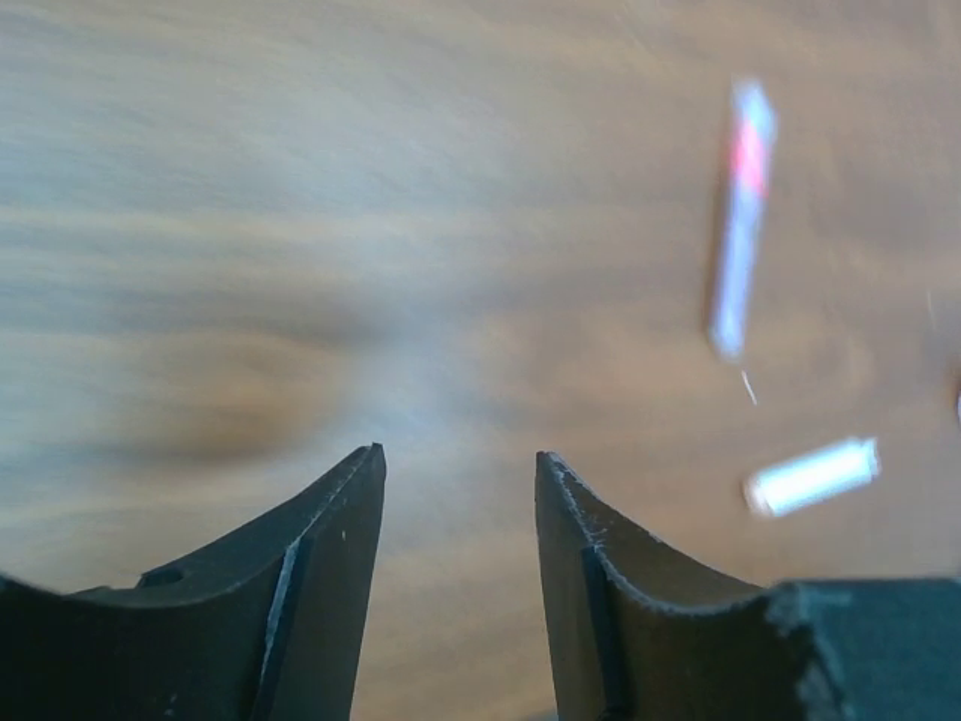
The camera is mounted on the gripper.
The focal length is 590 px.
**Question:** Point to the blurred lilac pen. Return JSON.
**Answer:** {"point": [741, 217]}

